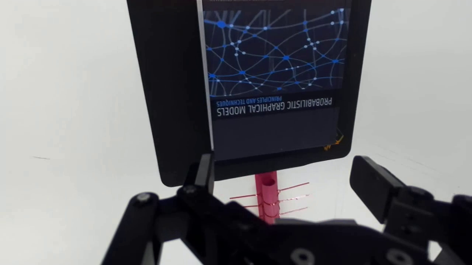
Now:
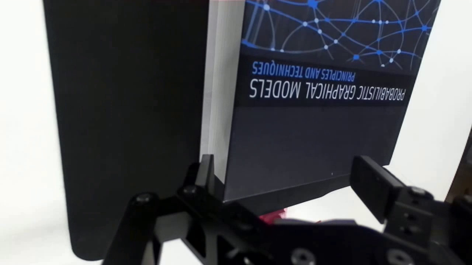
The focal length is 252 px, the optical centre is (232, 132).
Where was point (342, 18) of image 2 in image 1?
[262, 73]
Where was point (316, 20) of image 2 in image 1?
[246, 78]
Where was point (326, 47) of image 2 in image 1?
[256, 88]
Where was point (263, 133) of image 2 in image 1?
[228, 130]
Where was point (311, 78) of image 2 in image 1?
[251, 103]
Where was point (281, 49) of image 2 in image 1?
[230, 94]
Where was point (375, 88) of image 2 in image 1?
[301, 101]
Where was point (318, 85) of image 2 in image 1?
[256, 105]
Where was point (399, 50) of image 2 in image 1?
[315, 78]
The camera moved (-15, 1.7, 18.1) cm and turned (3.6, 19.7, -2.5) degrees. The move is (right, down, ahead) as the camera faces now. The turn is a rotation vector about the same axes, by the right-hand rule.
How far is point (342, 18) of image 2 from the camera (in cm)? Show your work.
Same point in image 1: (262, 73)
Lens distortion: small
Corrected for the turn = (262, 73) rotated by (-3.6, -19.7, 2.5) degrees = (177, 88)
Parallax in x = 177 - 342 = -165 px
Pixels from centre = 177 - 232 = -55 px
Depth = (focal length * move right - pixels from centre * move ahead) / parallax = (252 * (-15) - (-55) * 18.1) / (-165) = (-3780 - (-995.5)) / (-165) = -2784.5 / (-165) = 16.9 cm
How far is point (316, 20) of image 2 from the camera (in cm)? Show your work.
Same point in image 1: (246, 78)
Lens distortion: small
Corrected for the turn = (246, 78) rotated by (-3.6, -19.7, 2.5) degrees = (160, 91)
Parallax in x = 160 - 316 = -156 px
Pixels from centre = 160 - 232 = -72 px
Depth = (focal length * move right - pixels from centre * move ahead) / parallax = (252 * (-15) - (-72) * 18.1) / (-156) = (-3780 - (-1303.2)) / (-156) = -2476.8 / (-156) = 15.9 cm
